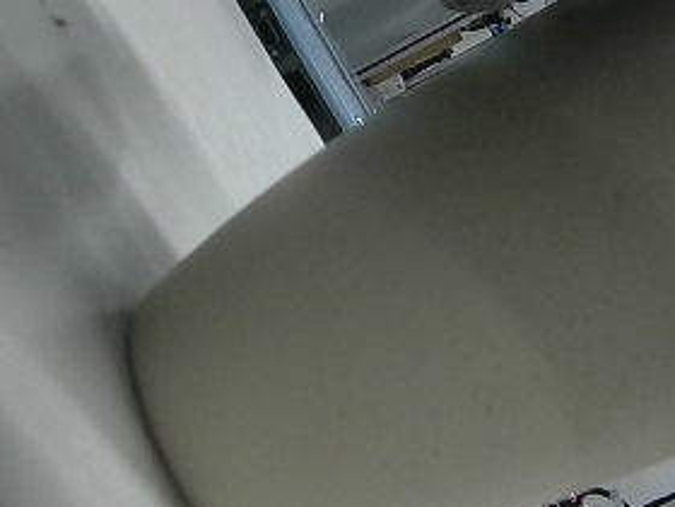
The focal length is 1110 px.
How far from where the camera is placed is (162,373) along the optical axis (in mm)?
175

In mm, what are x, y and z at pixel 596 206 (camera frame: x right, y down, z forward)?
(35, -6, 149)

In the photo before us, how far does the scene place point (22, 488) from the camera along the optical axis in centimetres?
13.3

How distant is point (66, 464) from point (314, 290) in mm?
42

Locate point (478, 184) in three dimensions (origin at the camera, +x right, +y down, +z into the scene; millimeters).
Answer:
(20, -10, 155)

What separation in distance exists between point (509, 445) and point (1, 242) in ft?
0.26

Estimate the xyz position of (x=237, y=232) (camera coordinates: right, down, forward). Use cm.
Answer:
(-1.6, -0.3, 18.1)

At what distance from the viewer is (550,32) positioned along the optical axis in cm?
16.2

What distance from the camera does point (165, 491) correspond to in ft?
0.56

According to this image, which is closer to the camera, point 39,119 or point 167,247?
point 39,119

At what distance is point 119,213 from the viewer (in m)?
0.22

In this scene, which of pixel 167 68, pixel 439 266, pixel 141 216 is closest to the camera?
pixel 439 266

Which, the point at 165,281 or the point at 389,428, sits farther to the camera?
the point at 165,281

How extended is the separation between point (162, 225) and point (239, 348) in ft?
0.26

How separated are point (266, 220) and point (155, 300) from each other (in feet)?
0.08

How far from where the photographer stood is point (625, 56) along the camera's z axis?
15.2 centimetres

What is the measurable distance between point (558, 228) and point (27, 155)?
0.09m

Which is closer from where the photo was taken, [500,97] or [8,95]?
[500,97]

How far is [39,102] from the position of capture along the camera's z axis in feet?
0.67

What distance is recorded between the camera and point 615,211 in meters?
0.15

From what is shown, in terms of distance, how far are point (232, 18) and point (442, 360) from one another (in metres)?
0.38

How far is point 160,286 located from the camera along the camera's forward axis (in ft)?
0.62

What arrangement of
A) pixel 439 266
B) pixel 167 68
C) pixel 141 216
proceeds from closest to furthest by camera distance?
pixel 439 266
pixel 141 216
pixel 167 68
